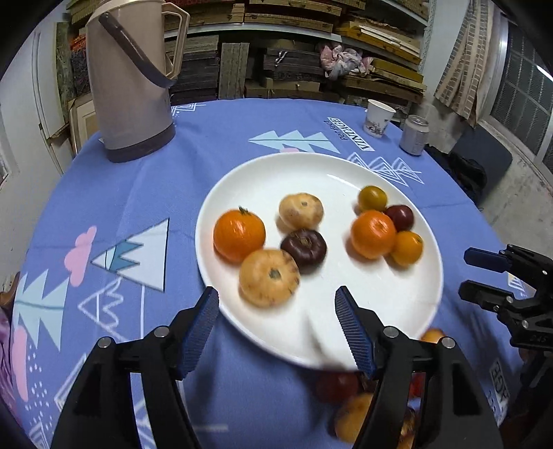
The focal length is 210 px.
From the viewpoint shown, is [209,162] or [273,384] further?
[209,162]

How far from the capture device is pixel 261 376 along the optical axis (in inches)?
5.41

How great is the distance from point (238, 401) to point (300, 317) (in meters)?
0.09

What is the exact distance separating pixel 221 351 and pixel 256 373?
0.108ft

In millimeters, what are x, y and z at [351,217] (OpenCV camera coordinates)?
(89, -22, 244)

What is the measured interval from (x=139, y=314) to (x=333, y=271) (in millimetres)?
187

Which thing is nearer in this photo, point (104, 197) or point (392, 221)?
point (392, 221)

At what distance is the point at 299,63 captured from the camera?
0.98m

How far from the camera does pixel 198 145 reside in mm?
331

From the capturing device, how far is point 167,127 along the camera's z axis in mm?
326

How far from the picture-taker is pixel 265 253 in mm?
158

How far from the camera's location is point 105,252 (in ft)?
0.61

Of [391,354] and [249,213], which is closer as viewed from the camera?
[391,354]

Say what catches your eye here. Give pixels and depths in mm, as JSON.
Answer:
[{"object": "beige thermos jug", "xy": [131, 86], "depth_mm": 210}, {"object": "paper cup", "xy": [378, 117], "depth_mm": 402}, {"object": "can", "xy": [413, 137], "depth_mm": 382}, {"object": "blue patterned cloth", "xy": [214, 165], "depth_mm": 295}, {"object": "white plate", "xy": [276, 176], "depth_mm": 260}]

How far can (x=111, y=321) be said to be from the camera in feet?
0.47

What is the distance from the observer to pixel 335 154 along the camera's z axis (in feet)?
1.16

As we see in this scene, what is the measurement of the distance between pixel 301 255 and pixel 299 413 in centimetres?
13.3

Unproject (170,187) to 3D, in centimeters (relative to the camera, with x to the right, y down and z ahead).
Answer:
(-14.6, -6.6, 26.0)
